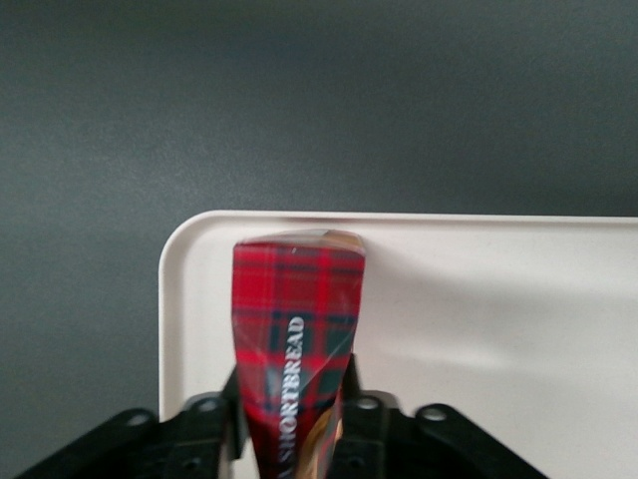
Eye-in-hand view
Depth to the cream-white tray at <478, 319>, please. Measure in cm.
22.1cm
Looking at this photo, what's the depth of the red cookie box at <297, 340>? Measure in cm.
11.6cm
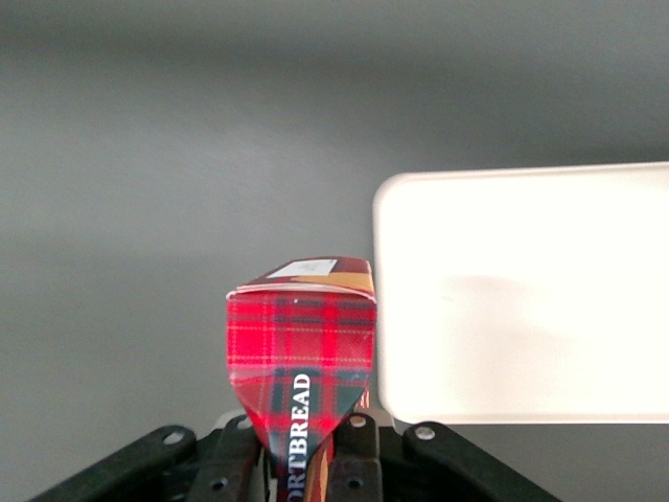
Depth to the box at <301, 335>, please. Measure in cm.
10.4cm
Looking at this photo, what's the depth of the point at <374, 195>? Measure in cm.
41.9cm
